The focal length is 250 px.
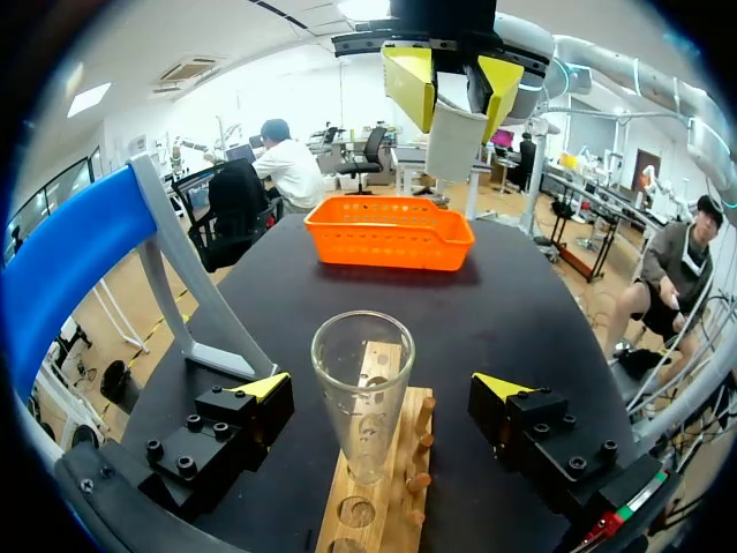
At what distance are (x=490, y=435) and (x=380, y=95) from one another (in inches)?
210.03

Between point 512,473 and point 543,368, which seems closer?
point 512,473

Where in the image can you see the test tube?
[360, 380]

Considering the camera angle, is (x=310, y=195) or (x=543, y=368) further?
(x=310, y=195)

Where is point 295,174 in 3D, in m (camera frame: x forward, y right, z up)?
(1.579, -0.517, 0.721)

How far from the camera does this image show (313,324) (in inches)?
13.09

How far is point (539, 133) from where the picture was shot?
1.471m

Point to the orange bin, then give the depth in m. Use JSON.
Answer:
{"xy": [391, 236], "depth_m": 0.391}

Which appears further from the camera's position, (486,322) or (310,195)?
(310,195)

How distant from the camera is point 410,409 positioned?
213mm

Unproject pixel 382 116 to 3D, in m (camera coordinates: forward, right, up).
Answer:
(4.167, 0.239, 3.237)

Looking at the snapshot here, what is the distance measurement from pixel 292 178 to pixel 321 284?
1458 mm

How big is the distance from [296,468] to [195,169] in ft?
13.898

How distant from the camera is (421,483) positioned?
0.120m

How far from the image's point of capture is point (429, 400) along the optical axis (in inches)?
6.35

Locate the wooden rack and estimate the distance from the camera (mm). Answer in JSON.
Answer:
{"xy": [397, 484], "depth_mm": 150}

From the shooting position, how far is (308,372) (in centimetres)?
27.0

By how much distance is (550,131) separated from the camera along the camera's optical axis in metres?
1.340

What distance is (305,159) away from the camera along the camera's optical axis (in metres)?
1.590

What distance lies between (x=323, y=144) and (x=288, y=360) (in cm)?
231.3
